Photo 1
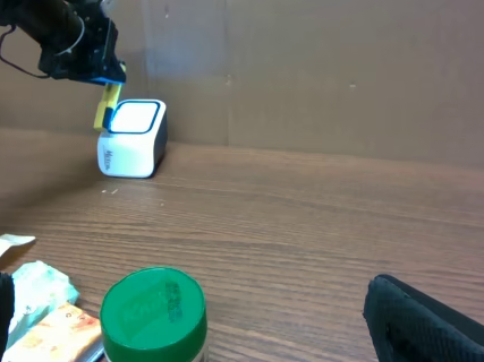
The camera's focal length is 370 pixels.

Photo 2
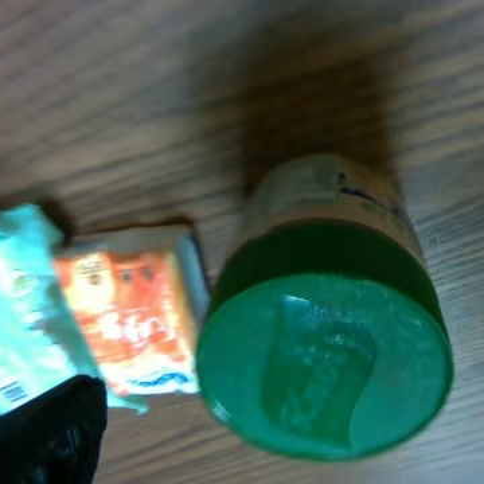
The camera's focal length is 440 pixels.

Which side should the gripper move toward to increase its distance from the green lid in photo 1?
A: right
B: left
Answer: A
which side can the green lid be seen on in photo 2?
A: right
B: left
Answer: A
